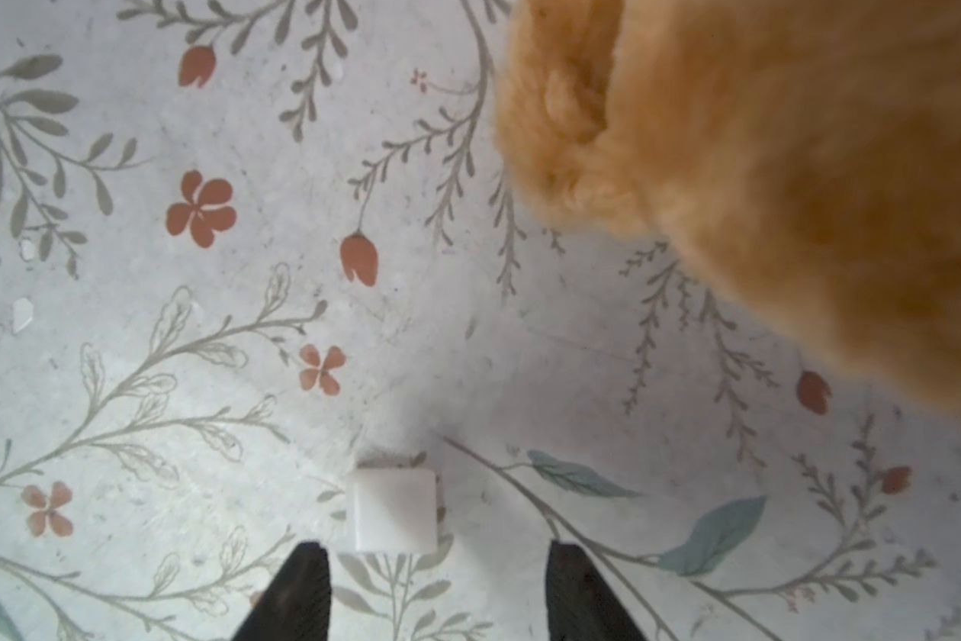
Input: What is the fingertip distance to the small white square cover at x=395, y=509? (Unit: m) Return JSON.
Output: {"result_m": 0.030}
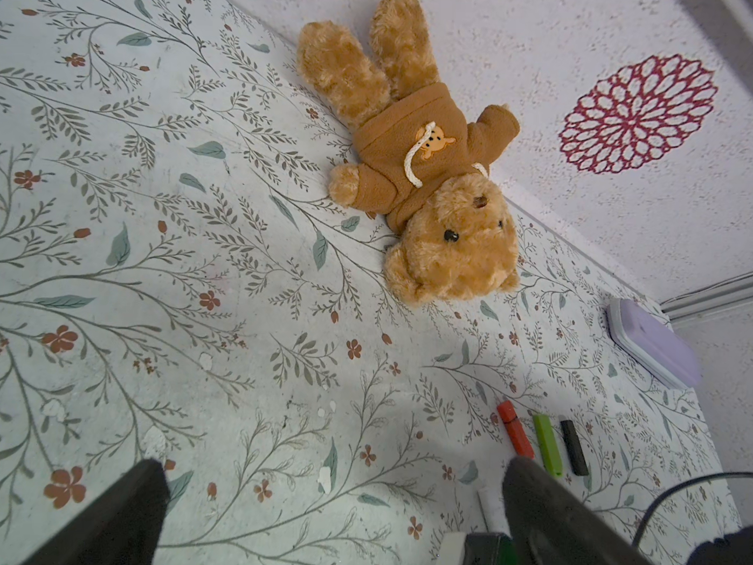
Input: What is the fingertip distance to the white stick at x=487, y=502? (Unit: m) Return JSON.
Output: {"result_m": 0.296}
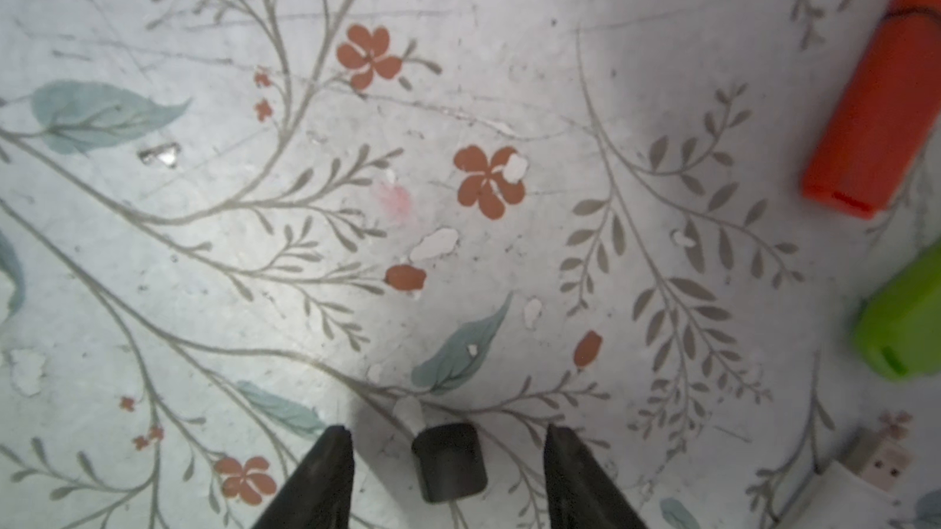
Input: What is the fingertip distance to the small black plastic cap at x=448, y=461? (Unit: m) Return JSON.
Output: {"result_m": 0.004}
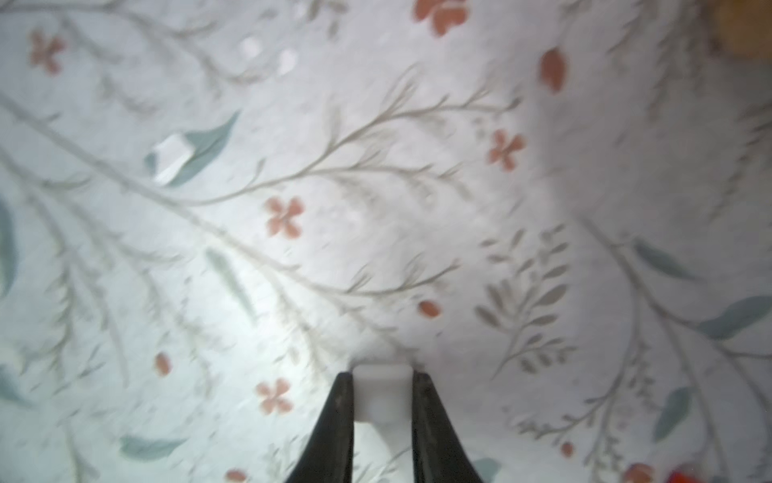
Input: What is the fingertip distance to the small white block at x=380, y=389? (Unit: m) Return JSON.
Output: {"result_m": 0.002}
